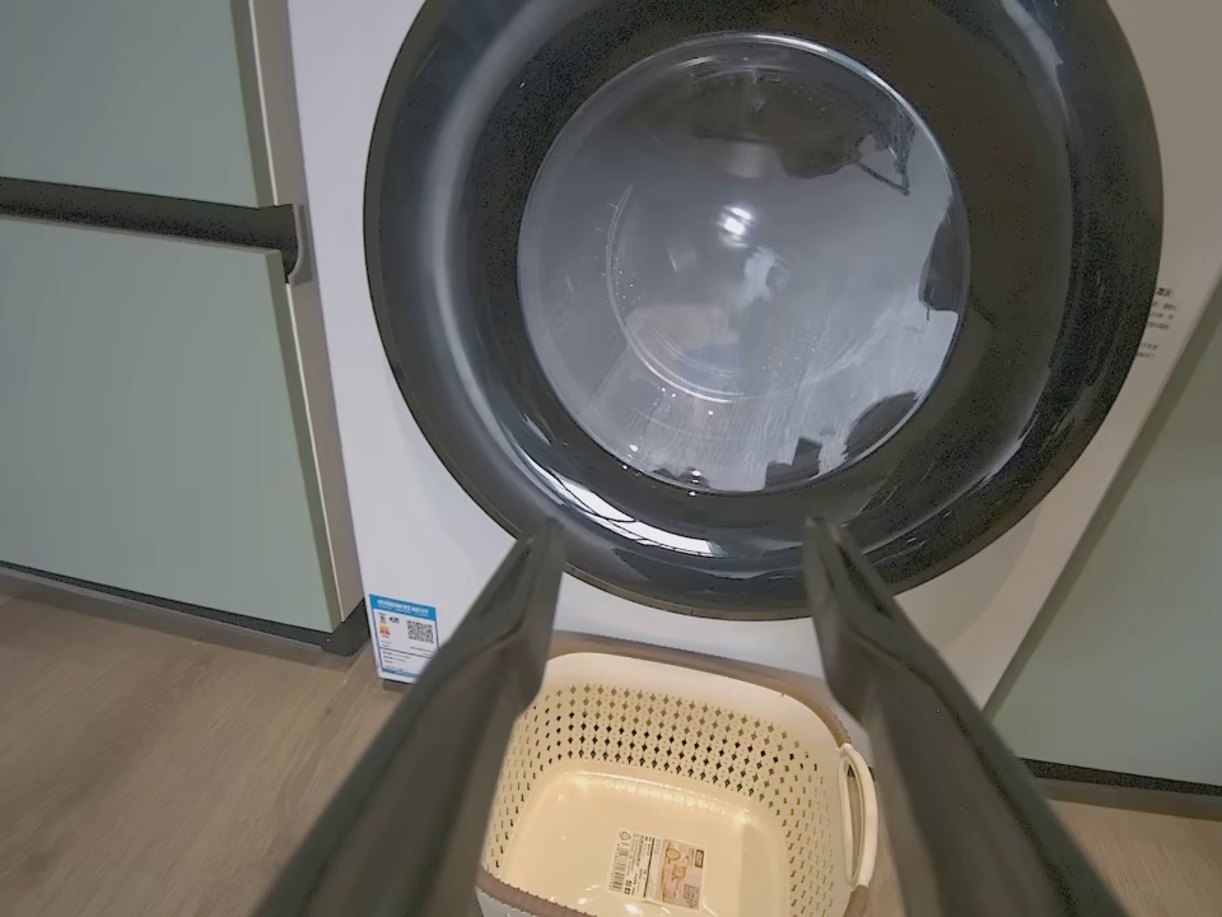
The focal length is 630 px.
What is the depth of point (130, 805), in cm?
54.1
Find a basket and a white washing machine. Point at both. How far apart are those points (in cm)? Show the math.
Basket: at (684, 791), depth ≈ 59.8 cm
White washing machine: at (758, 227), depth ≈ 40.4 cm
Gap across the image ≈ 47.8 cm
Depth gap = 59.8 − 40.4 = 19.4 cm
Total distance = √(gap across the image² + depth gap²) = √(47.8² + 19.4²) = 51.6 cm
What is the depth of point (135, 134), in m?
0.407
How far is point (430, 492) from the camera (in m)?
0.517
